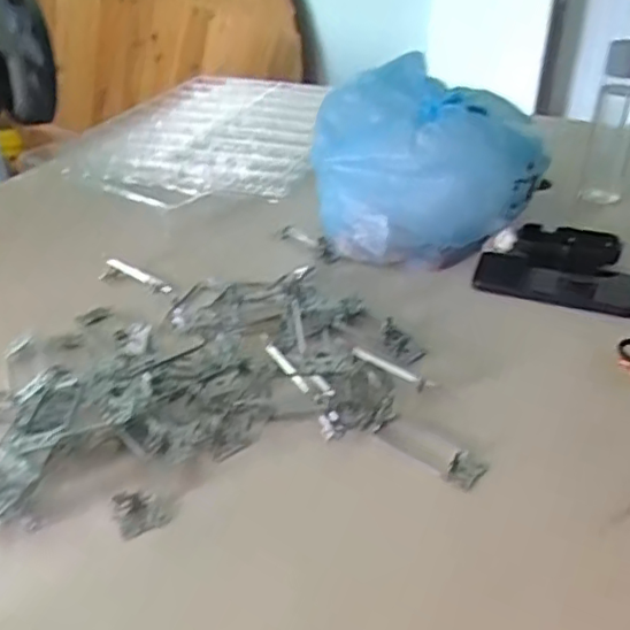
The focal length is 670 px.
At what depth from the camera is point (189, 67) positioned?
2.161m

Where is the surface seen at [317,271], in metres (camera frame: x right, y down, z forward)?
(0.003, -0.048, 0.742)

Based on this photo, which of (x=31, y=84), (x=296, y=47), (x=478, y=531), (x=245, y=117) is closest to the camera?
(x=478, y=531)

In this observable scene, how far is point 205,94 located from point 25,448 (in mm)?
820

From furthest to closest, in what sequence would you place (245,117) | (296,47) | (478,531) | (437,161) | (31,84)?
(296,47) → (31,84) → (245,117) → (437,161) → (478,531)

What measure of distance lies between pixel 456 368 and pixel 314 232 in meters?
0.286

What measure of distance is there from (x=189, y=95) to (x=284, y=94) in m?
0.186

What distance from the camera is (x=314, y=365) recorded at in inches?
22.71

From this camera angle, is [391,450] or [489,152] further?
[489,152]

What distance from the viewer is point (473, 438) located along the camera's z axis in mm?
541

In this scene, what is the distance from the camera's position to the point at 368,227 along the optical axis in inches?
29.33

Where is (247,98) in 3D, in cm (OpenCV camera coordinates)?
(-10.8, -34.6, 106.7)

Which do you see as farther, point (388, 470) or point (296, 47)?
point (296, 47)

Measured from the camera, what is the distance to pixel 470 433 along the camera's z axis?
1.806 feet

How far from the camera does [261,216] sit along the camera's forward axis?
0.827 m

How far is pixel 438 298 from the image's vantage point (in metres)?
0.691

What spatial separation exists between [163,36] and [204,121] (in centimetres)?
127.0

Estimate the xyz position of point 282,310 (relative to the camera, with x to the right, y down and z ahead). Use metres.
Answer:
(-0.032, -0.004, 0.654)

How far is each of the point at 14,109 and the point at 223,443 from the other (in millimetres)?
1364

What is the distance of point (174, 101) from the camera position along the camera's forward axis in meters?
1.113

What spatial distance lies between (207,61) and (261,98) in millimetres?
1215

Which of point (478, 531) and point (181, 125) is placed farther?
point (181, 125)

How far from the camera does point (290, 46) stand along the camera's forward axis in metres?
2.133
